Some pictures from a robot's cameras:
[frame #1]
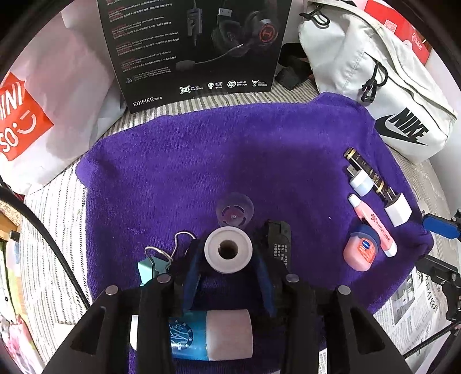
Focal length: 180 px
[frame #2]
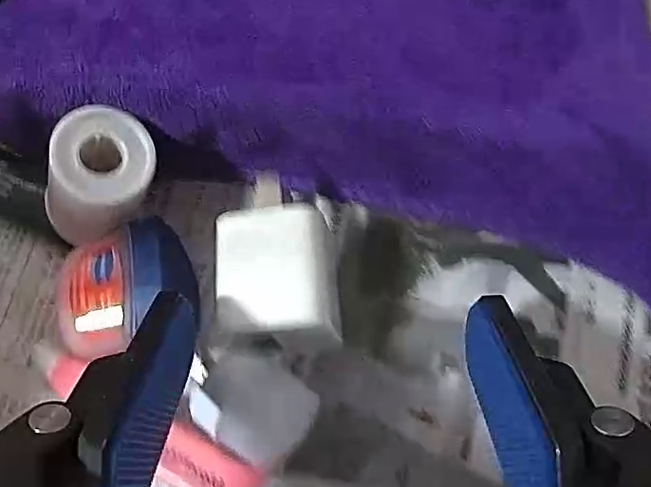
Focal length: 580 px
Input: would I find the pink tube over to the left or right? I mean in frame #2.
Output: left
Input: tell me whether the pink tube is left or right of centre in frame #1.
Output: right
